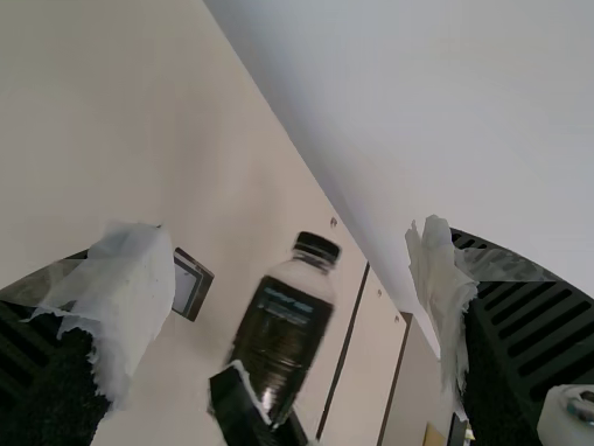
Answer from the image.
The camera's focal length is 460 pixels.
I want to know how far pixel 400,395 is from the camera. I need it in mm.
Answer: Its depth is about 1077 mm.
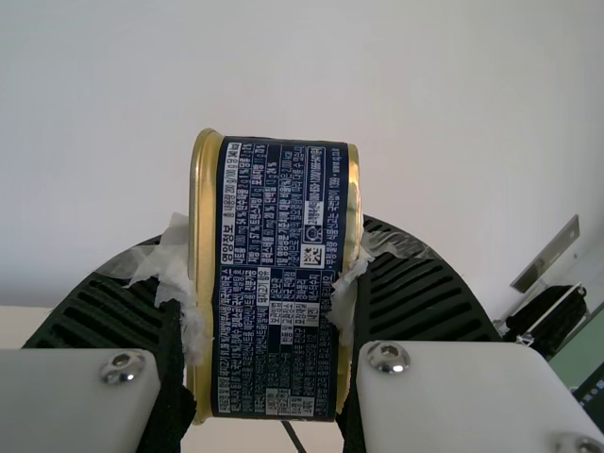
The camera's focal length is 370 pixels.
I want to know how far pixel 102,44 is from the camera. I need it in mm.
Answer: Its depth is about 448 mm.
